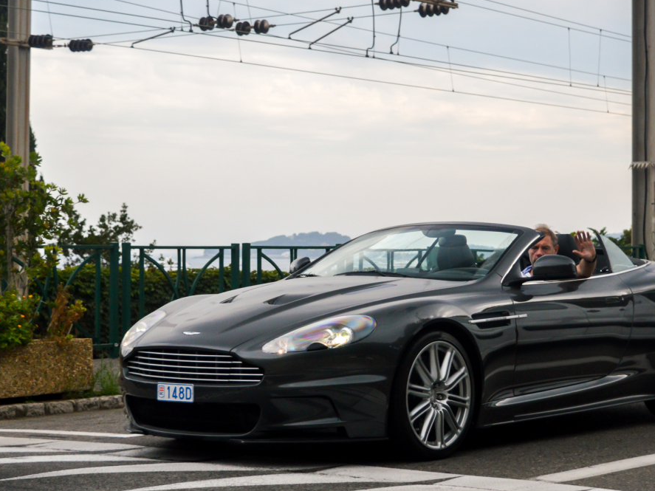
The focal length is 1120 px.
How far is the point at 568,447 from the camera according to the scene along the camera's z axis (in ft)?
22.7

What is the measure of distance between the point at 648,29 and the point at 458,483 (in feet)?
46.2

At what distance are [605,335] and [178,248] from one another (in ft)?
25.1

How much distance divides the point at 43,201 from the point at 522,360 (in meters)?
5.57

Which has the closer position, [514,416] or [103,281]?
[514,416]

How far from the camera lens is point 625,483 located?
18.7 ft

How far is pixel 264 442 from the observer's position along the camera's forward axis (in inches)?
265

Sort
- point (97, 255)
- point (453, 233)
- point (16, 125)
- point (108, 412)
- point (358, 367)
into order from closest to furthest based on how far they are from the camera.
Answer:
point (358, 367) < point (453, 233) < point (108, 412) < point (97, 255) < point (16, 125)

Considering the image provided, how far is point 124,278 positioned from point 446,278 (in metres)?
7.24

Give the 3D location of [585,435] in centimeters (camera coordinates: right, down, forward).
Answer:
(172, 127, 743)

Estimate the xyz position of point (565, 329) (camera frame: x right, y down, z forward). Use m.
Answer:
(1.54, 0.55, 7.22)

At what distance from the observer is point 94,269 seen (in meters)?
13.7

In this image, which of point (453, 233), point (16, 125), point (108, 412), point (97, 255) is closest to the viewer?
point (453, 233)

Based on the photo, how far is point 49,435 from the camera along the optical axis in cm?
805

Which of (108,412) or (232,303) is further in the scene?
(108,412)

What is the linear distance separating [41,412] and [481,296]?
4.84 metres

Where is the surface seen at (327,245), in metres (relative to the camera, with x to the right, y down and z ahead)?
(0.00, 0.00, 15.56)

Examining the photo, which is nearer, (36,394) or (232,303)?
(232,303)

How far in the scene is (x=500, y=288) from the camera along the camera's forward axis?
7.04 meters

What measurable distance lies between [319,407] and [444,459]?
910mm

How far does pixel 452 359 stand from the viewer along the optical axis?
21.4 feet

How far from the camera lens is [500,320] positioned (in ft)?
22.4

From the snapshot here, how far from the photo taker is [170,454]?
21.9 ft
